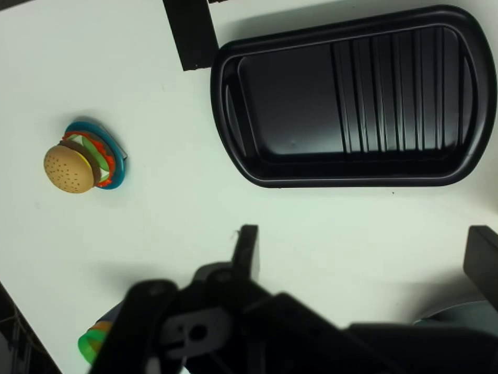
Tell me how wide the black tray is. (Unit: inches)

6.0 inches

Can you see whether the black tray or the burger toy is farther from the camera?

the burger toy

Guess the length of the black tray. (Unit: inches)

10.4 inches

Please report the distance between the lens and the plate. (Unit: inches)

17.0 inches

